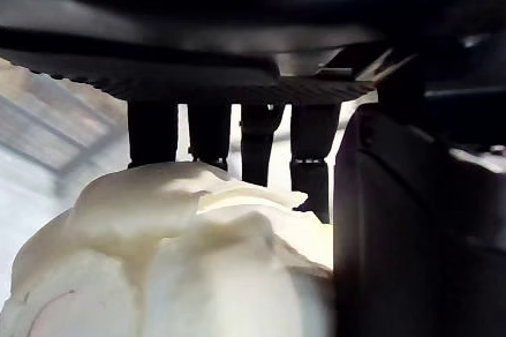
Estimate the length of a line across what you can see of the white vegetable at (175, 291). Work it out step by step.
Physical size ≈ 7.2 cm
Endpoints: (12, 291), (330, 291)
Size in pixels = 330 − 12 = 318 px
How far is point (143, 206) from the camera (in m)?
0.081
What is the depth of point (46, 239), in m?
0.086
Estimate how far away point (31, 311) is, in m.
0.076
